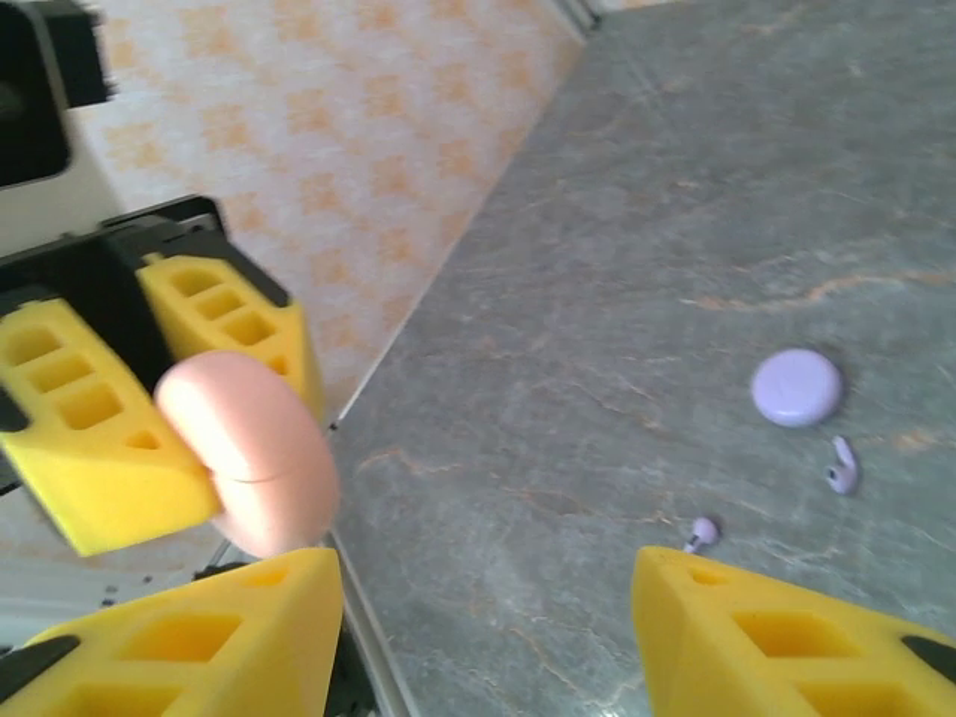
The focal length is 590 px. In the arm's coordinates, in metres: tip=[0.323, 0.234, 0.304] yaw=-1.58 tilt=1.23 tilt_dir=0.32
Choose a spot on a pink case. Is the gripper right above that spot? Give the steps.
Pink case: at (233, 411)
Where the gripper would land: (920, 716)
Offset right in the image: about -0.035 m
Offset up in the image: about 0.031 m
Image right, in the arm's axes = (cos(yaw), sin(yaw)) = (cos(-1.58), sin(-1.58)) = (-0.009, -1.000)
Image up, in the arm's axes = (-sin(yaw), cos(yaw)) = (1.000, -0.009)
Move = offset right * image right + offset up * image up = -0.035 * (-0.009, -1.000) + 0.031 * (1.000, -0.009) = (0.031, 0.035) m
Goal = tip + move = (0.323, 0.234) + (0.031, 0.035) = (0.354, 0.269) m
Distance to move = sqrt(0.031^2 + 0.035^2) = 0.047 m
Lined up (within 0.02 m)? 0.047 >= 0.02, so no
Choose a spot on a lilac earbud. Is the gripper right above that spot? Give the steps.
Lilac earbud: at (844, 474)
Where the gripper would land: (920, 716)
Offset right in the image: about 0.012 m (measured parallel to the ground, though from here the point appears left of the landing spot)
Offset up in the image: about 0.111 m
Image right, in the arm's axes = (cos(yaw), sin(yaw)) = (cos(-1.58), sin(-1.58)) = (-0.009, -1.000)
Image up, in the arm's axes = (-sin(yaw), cos(yaw)) = (1.000, -0.009)
Move = offset right * image right + offset up * image up = 0.012 * (-0.009, -1.000) + 0.111 * (1.000, -0.009) = (0.111, -0.013) m
Goal = tip + move = (0.323, 0.234) + (0.111, -0.013) = (0.434, 0.221) m
Distance to move = sqrt(0.111^2 + (-0.013)^2) = 0.112 m
Lined up (within 0.02 m)? 0.112 >= 0.02, so no
